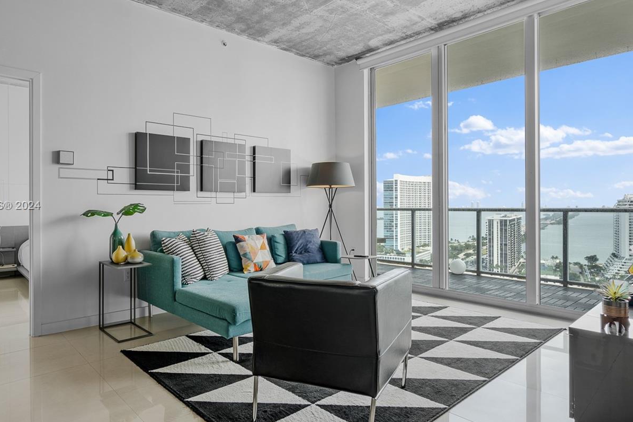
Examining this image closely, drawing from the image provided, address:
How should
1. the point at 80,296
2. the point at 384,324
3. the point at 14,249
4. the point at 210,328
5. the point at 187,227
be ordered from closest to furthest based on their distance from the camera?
1. the point at 384,324
2. the point at 210,328
3. the point at 80,296
4. the point at 187,227
5. the point at 14,249

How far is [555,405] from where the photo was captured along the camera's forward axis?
244 centimetres

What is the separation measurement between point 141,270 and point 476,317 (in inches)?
126

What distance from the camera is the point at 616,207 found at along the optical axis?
4.03m

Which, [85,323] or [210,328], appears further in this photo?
[85,323]

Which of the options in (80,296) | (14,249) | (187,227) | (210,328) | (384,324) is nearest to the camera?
(384,324)

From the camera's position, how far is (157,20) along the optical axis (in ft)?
14.0

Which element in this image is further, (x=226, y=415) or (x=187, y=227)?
(x=187, y=227)

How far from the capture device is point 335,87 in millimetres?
6261

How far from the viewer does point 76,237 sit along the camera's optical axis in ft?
12.3

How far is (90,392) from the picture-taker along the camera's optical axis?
2503mm

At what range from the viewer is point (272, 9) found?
4368 millimetres

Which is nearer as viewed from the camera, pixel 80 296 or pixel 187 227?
pixel 80 296

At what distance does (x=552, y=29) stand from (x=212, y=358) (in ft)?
14.6

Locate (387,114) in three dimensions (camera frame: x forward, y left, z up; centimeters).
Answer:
(580, -94, 130)

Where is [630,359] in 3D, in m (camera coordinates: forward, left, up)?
(2.03, -1.42, -0.67)

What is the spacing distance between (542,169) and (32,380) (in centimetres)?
468

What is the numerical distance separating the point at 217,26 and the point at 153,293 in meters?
2.99

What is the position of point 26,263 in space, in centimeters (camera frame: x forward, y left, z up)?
(561, 393, -71)

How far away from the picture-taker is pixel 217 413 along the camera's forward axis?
2.24 m

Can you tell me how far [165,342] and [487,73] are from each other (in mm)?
4322

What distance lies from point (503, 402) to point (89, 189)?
11.9 feet

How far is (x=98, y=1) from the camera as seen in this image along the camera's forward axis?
3.85 m
